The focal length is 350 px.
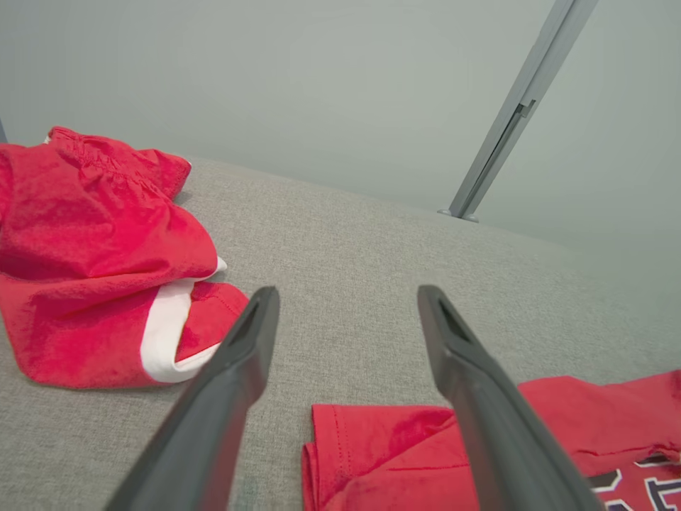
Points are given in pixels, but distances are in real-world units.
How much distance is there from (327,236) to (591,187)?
0.719 metres

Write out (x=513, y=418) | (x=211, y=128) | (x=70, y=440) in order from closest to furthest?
(x=513, y=418), (x=70, y=440), (x=211, y=128)

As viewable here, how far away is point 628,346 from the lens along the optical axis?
33.6 cm

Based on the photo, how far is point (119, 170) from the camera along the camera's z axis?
0.830 ft

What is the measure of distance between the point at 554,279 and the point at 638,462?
0.215 meters

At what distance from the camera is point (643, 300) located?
0.429 m

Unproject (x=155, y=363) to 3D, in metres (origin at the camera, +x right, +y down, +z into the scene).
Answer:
(-0.095, 0.056, 0.187)

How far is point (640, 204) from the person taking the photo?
773 millimetres

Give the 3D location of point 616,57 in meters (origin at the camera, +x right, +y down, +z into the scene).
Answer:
(0.503, -0.363, 0.590)

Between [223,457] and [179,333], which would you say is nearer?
[223,457]

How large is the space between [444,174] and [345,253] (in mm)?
492

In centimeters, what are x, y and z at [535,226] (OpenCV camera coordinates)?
(47.8, -7.1, 83.1)

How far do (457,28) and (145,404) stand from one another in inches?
26.44

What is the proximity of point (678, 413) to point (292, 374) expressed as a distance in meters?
0.305

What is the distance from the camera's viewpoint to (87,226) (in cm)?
22.3

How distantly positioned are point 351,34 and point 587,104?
475 mm

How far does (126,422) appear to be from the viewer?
19.1cm

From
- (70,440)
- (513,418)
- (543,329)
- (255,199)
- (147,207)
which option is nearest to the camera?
(513,418)

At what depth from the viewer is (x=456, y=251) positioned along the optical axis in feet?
1.302

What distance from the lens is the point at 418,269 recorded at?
34.7 cm

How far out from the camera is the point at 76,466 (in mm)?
173

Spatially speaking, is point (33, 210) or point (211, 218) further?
point (211, 218)
